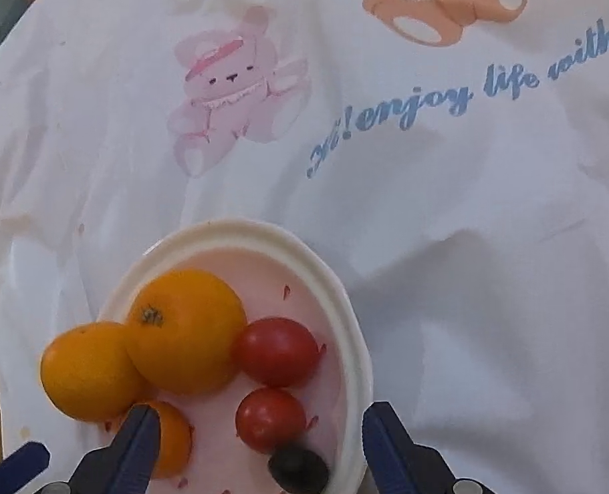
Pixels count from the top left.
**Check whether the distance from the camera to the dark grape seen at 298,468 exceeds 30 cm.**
No

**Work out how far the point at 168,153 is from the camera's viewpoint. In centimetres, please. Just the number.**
27.7

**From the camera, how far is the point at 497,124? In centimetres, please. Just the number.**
16.4

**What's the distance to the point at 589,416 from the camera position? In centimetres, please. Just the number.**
11.1

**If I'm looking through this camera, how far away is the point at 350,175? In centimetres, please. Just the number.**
18.7

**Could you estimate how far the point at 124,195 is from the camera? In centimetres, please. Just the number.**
28.5

